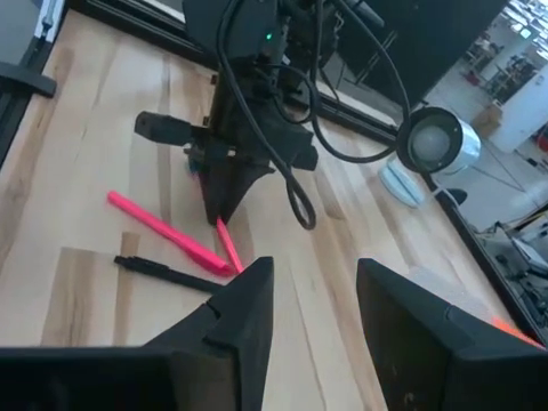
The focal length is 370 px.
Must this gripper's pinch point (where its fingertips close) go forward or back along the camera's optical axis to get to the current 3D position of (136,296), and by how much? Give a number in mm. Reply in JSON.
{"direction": "forward", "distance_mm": 186}

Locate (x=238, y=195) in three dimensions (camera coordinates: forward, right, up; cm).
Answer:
(38.8, -3.7, 1.0)

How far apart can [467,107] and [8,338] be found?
5.60 meters

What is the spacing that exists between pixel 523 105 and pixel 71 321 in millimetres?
5478

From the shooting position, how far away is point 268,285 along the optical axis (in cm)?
9.1

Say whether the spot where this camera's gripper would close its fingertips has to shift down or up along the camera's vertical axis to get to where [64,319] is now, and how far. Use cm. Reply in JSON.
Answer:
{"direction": "down", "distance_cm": 5.9}

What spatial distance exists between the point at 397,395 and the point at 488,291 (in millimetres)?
659

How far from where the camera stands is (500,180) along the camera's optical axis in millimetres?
4277

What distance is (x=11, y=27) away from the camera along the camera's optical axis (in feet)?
1.42

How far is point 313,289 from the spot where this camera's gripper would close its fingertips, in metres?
0.31

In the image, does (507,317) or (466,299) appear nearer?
(466,299)

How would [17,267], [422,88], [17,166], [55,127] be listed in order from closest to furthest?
[17,267]
[17,166]
[55,127]
[422,88]

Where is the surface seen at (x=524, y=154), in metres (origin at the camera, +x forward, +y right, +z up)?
(4.558, 3.141, 0.636)

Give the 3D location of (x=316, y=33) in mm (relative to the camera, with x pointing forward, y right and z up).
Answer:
(323, 37, 150)

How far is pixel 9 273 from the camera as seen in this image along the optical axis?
0.26m

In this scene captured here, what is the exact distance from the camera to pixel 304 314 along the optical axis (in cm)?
37.4

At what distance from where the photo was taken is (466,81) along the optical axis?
496.7 cm

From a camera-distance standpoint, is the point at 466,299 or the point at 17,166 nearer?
the point at 17,166

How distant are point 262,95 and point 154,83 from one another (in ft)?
0.83

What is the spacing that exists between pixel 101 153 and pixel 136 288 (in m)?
0.15

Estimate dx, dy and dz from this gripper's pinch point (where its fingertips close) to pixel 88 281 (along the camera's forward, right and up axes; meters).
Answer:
(0.174, -0.153, -0.038)

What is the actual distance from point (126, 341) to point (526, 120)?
17.729 feet

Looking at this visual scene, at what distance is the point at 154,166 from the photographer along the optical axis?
40.3 cm

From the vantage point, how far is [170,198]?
1.262 feet

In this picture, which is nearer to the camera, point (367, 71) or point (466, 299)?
point (466, 299)

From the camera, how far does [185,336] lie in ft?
0.20

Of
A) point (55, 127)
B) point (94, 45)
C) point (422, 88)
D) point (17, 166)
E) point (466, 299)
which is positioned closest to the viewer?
point (17, 166)
